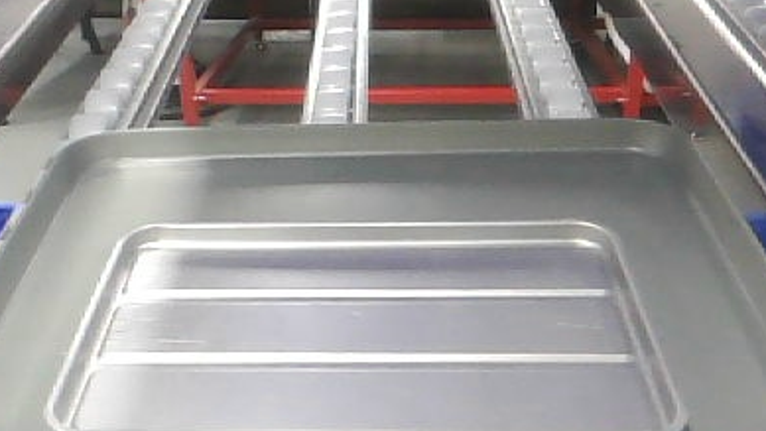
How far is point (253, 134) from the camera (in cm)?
55.2
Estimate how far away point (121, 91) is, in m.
0.66
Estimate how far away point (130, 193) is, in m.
0.52
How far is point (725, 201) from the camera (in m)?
0.47
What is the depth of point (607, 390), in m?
0.38
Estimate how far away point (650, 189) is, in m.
0.51
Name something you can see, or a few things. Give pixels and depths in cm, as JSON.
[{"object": "silver metal tray", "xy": [221, 290], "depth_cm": 43.9}]
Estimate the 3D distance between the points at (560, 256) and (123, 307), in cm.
20.1
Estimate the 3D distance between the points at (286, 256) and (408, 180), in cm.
9.5
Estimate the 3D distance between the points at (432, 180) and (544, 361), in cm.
16.4
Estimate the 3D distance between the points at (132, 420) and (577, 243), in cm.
22.3
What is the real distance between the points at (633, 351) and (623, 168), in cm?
16.4
